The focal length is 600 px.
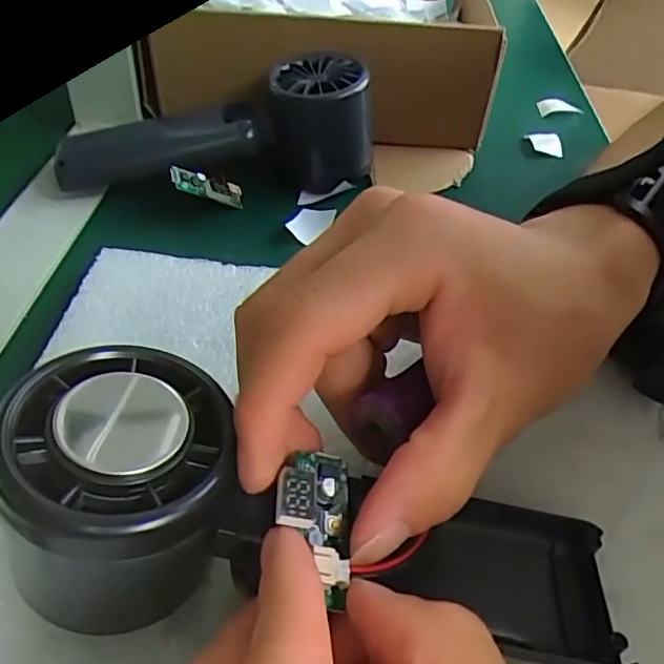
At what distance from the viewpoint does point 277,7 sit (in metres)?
0.34

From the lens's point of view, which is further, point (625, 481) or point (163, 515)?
point (625, 481)

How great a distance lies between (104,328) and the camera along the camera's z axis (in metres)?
0.23

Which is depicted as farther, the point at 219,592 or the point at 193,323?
the point at 193,323

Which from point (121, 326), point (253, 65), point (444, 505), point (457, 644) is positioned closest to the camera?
point (457, 644)

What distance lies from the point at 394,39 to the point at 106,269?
0.20m

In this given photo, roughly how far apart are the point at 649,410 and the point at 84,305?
0.741ft

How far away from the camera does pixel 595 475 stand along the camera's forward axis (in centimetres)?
20.9

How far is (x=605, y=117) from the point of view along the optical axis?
68.0 centimetres

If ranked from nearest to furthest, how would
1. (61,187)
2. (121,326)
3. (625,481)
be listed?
(625,481) < (121,326) < (61,187)

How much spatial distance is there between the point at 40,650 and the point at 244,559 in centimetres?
5.8

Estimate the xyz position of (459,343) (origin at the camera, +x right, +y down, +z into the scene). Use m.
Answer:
(0.032, 0.003, 0.149)

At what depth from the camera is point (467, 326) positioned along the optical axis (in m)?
0.15

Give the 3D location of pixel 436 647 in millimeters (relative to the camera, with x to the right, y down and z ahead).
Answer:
(19, 58, 110)

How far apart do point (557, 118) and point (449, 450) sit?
355mm

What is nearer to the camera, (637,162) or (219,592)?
(219,592)

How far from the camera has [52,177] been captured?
30.0 cm

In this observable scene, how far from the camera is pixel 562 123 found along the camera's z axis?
16.35 inches

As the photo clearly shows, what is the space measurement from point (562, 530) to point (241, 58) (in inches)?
11.81

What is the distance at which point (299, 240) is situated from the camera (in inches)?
11.74

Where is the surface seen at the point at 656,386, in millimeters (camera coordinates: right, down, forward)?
(120, 20, 223)

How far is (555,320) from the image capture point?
0.15m

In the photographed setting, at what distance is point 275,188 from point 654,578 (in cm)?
24.2
